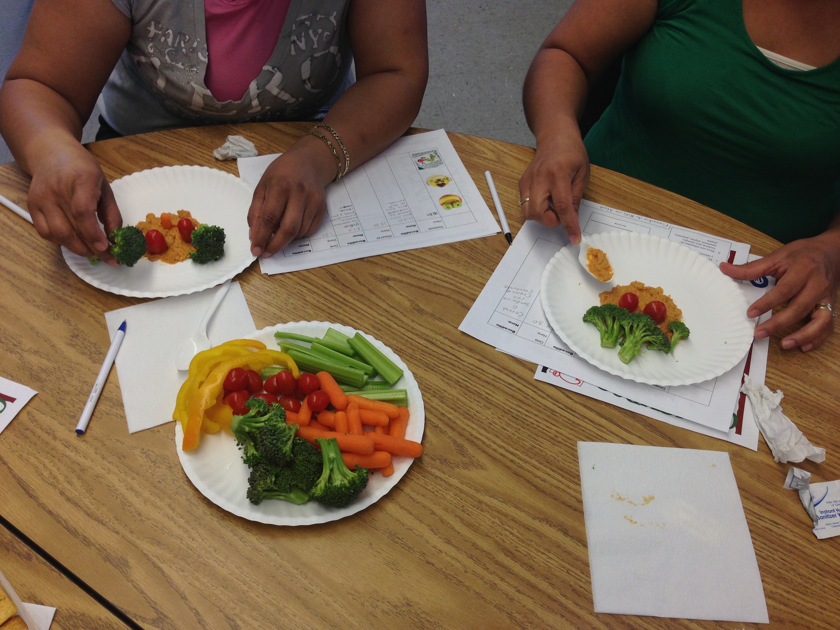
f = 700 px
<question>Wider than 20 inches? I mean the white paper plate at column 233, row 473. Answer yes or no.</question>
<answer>no</answer>
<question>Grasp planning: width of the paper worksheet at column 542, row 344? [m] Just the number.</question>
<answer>0.187</answer>
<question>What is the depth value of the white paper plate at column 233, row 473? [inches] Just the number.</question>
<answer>24.3</answer>
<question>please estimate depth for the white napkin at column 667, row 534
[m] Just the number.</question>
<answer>0.623</answer>
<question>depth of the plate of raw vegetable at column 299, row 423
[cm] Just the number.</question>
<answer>63.2</answer>
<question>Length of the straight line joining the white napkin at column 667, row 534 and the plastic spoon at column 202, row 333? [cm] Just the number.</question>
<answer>48.0</answer>
